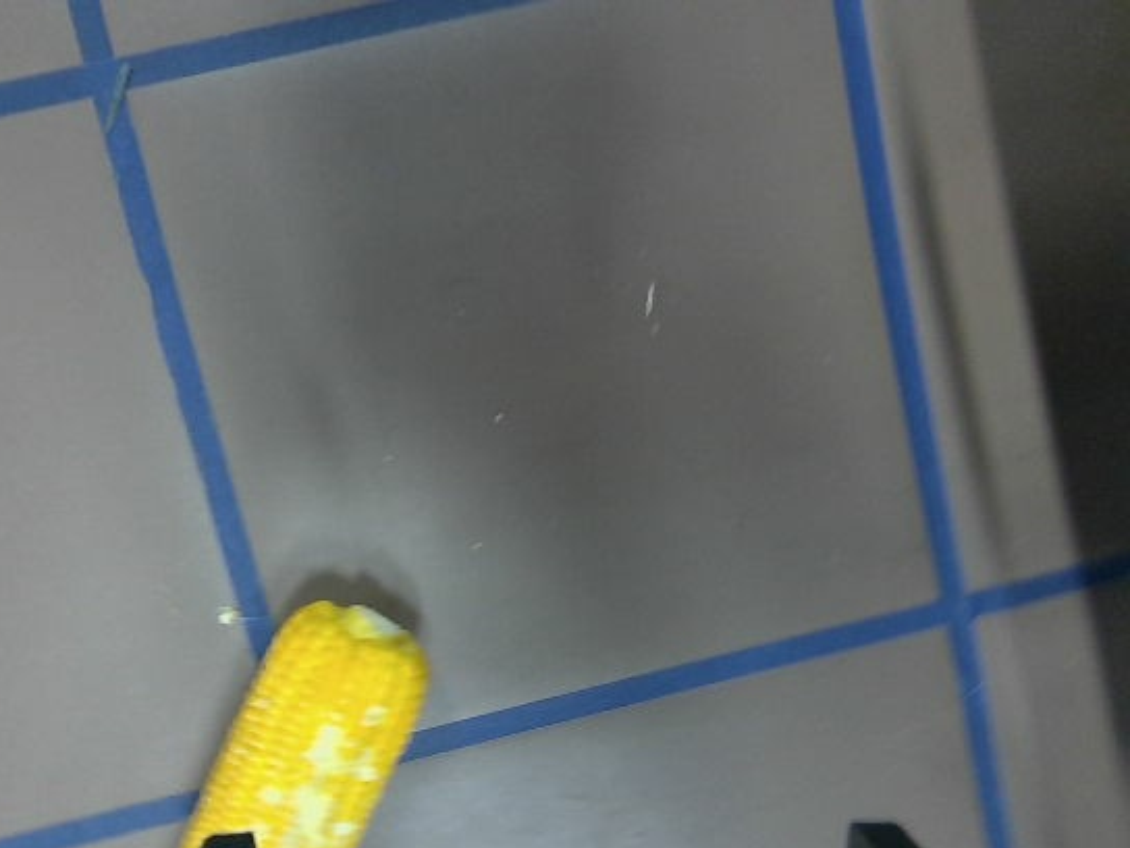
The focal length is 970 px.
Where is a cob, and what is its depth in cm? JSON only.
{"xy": [325, 726], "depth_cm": 29.9}
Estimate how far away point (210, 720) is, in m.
0.34
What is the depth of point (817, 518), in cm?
34.5
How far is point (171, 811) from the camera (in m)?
0.33
